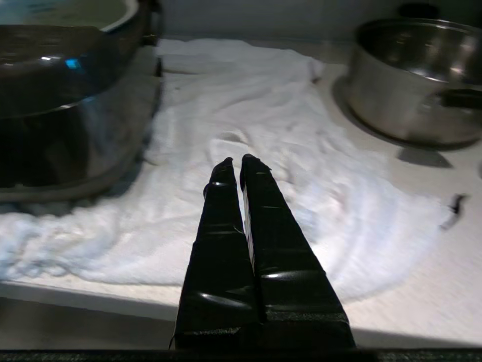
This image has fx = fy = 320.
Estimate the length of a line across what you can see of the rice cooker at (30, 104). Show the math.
Real span: about 17.2 cm
Opposite edges: (21, 24), (41, 202)
Apparent span = sqrt((41 - 21)^2 + (202 - 24)^2) = 179 px
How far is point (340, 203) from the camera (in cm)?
35.3
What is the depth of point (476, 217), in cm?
40.3
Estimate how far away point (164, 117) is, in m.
0.512
